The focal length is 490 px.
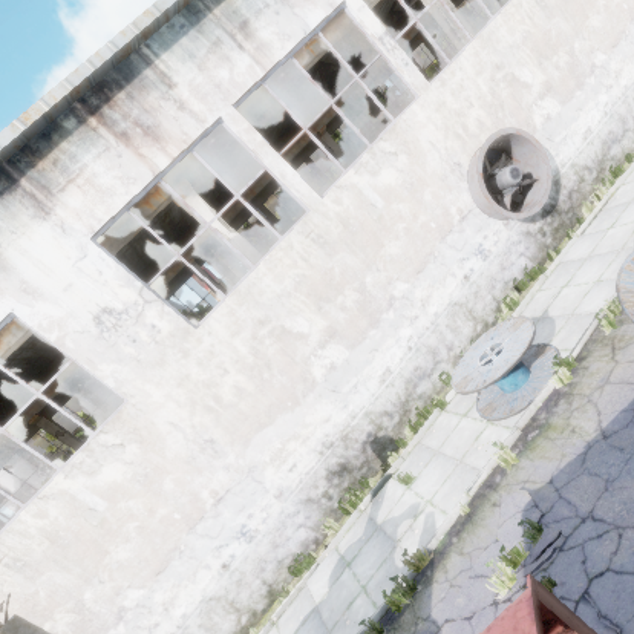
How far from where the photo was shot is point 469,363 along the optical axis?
10048mm

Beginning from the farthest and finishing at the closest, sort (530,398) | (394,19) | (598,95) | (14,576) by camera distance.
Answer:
(394,19) > (598,95) > (14,576) > (530,398)

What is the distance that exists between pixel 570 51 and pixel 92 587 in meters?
17.6

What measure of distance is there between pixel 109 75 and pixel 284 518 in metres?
9.88

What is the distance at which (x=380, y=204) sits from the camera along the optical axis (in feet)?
39.5

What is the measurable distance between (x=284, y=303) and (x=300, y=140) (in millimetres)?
18565

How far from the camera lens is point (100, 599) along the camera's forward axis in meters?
10.2

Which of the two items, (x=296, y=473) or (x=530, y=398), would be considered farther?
(x=296, y=473)

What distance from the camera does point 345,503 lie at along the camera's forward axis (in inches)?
449

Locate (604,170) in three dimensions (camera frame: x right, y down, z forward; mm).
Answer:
(8265, -4161, 13592)

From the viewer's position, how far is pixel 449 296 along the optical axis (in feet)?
40.4

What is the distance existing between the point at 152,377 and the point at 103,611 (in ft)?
16.2

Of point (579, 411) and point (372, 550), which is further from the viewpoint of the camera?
point (372, 550)

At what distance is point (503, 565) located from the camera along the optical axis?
6.02 meters

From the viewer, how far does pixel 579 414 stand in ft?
24.5

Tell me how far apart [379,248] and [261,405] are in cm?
462

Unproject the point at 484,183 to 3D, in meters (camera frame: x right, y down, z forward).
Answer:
(4.54, -3.53, 13.07)

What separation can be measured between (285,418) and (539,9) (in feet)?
41.3

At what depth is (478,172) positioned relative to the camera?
11.9 metres

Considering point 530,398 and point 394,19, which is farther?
point 394,19

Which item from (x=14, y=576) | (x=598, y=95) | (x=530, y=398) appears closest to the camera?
(x=530, y=398)

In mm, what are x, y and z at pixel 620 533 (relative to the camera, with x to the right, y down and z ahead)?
(3719, 2650, 5305)

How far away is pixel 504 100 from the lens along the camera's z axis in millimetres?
12956
